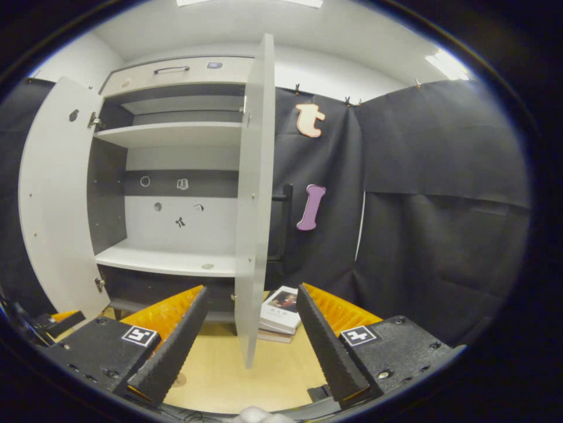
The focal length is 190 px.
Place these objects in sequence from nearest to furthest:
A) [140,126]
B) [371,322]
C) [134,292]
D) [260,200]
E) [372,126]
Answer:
[371,322], [260,200], [140,126], [134,292], [372,126]

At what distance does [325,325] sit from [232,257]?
574mm

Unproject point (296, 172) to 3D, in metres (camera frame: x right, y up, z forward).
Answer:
(0.091, 0.254, 1.067)

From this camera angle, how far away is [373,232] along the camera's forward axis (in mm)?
1081

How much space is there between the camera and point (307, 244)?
1131 mm

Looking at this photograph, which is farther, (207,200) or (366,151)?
(366,151)

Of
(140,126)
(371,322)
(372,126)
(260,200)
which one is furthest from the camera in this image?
(372,126)

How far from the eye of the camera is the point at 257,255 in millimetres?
219

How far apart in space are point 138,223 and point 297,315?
750 mm

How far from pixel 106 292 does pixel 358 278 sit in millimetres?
1381

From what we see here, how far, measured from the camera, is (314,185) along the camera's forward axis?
109.8cm

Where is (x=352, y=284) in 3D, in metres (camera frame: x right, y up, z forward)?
(0.530, -0.575, 1.184)

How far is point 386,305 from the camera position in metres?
0.882

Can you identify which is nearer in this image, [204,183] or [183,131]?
[183,131]

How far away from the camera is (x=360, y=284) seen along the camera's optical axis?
1121 mm

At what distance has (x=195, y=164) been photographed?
2.135 ft

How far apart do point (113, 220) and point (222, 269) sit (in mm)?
456

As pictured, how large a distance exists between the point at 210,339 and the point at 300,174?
1036mm

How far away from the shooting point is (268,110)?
20.0cm

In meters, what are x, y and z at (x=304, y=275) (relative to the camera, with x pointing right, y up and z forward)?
(0.159, -0.468, 1.154)

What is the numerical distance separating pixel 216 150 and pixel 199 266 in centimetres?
48.9

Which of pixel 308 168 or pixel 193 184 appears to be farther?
pixel 308 168

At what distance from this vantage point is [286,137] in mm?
1030
